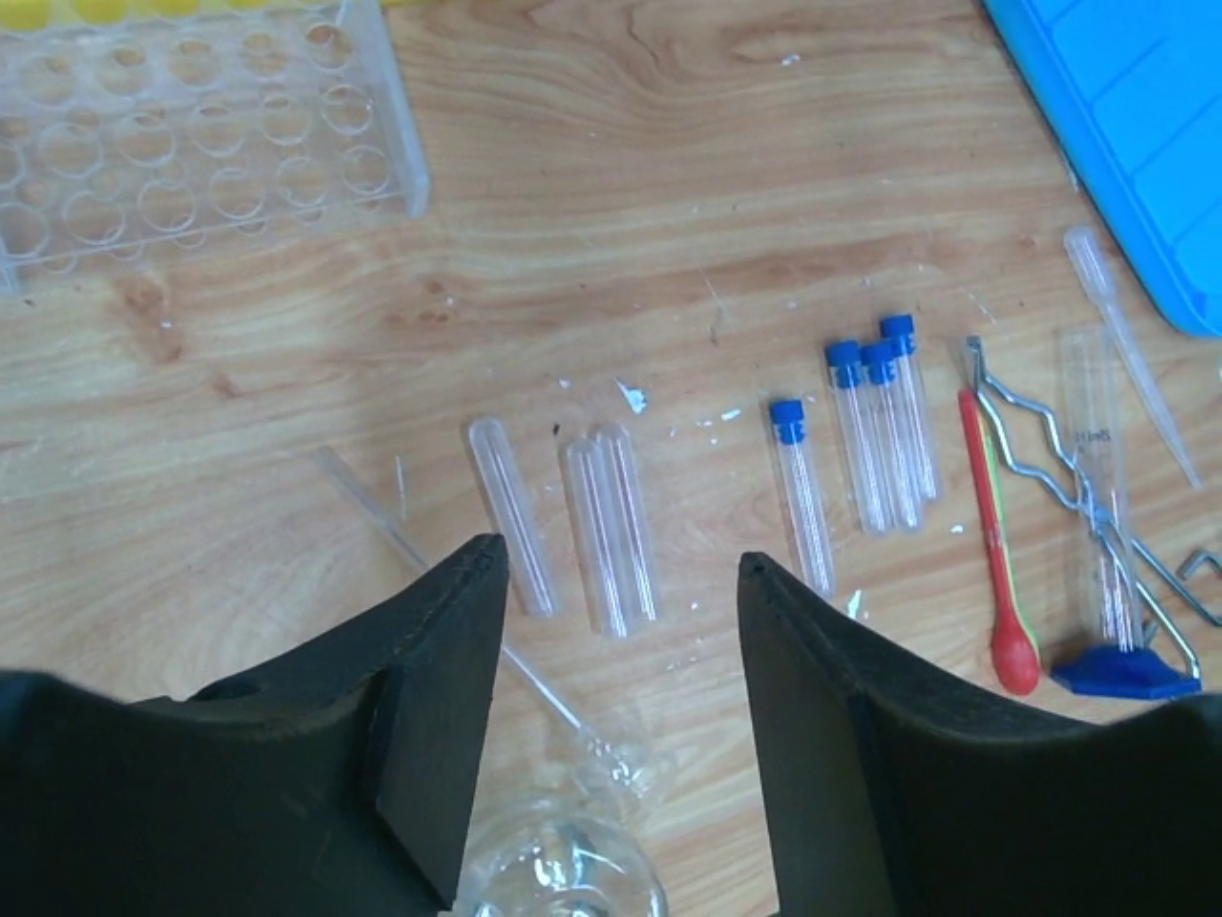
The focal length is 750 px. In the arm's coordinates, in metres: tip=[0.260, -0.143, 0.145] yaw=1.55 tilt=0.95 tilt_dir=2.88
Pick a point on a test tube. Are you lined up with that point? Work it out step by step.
Test tube: at (898, 329)
Spot straight below the gripper: (512, 525)
Error right in the image ~ 0.161 m
Error up in the image ~ 0.084 m
Image right, in the arm's axes = (cos(yaw), sin(yaw)) = (cos(1.55), sin(1.55)) = (0.021, 1.000)
Image up, in the arm's axes = (-sin(yaw), cos(yaw)) = (-1.000, 0.021)
Move = error right * image right + error up * image up = 0.161 * (0.021, 1.000) + 0.084 * (-1.000, 0.021) = (-0.081, 0.163) m
Target = tip + move = (0.260, -0.143) + (-0.081, 0.163) = (0.179, 0.020) m
Distance to move = sqrt((-0.081)**2 + 0.163**2) = 0.182 m
Lined up (within 0.02 m)? 0.182 >= 0.02, so no
